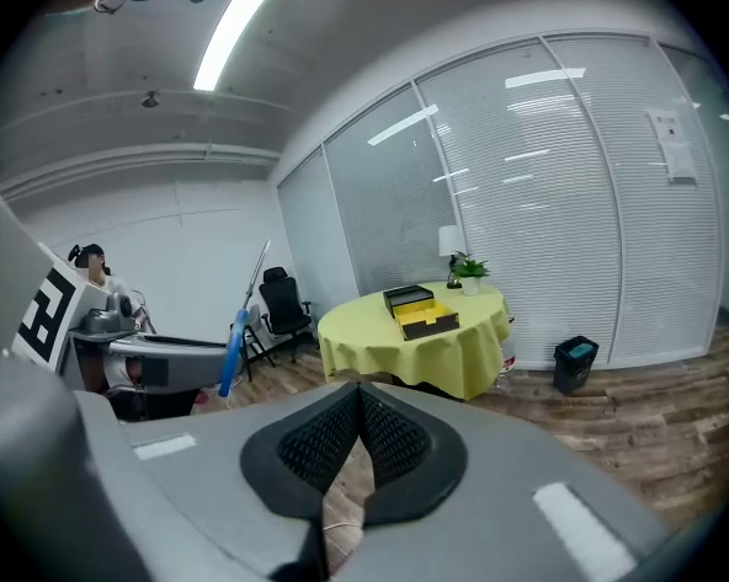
The distance from the camera to pixel [410, 243] comes out to 146.9 centimetres.
The camera is separated from the yellow cloth @ [397, 345] by 58.2 centimetres.
The distance from the camera to the scissors @ [239, 327] comes out to 13.7 centimetres.
The distance from the camera to the container @ [431, 322] comes out to 57.4 centimetres.
